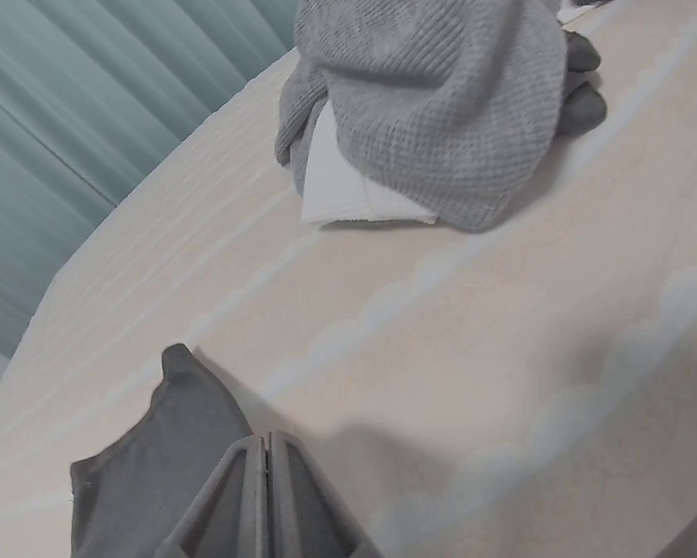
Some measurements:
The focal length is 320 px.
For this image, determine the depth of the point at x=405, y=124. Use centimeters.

Its depth is about 11 centimeters.

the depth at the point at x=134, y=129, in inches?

I'd say 41 inches.

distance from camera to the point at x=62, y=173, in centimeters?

I'd estimate 102 centimeters.

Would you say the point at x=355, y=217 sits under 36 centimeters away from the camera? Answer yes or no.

yes

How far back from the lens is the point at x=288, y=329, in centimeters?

Roughly 16 centimeters.

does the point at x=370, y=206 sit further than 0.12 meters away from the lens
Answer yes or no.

yes

